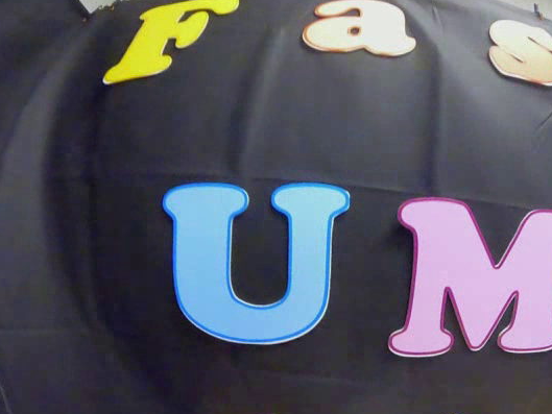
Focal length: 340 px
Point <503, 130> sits 48.6 centimeters from the camera.
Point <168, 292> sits 58.8 centimeters from the camera.
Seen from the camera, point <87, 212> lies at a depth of 65.7 centimeters.
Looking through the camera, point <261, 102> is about 60.0 centimeters away.
